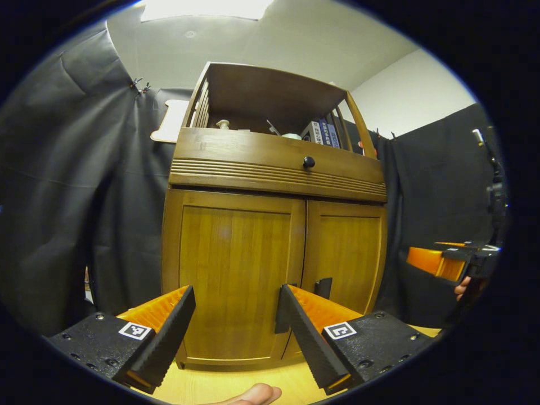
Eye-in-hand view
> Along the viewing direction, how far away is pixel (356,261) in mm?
372
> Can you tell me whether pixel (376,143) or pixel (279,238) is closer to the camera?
pixel (279,238)
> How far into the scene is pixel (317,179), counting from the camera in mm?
376
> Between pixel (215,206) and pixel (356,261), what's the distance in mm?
345
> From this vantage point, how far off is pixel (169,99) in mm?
703
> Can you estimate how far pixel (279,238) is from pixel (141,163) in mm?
701
